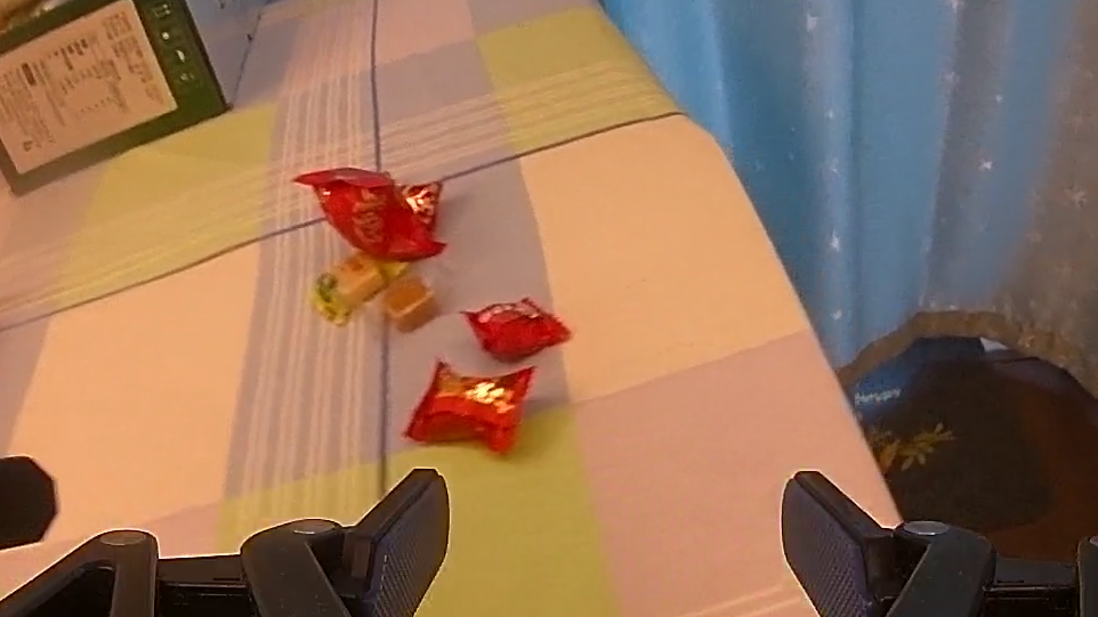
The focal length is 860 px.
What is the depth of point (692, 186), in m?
0.410
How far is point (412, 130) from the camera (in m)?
0.495
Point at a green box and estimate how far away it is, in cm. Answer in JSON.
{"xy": [94, 78], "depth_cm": 52.4}
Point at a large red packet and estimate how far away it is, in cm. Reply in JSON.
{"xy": [373, 209], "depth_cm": 37.6}
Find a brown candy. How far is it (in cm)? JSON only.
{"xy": [410, 302], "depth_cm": 36.8}
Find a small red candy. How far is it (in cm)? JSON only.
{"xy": [516, 329], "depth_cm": 34.0}
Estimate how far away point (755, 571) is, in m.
0.257
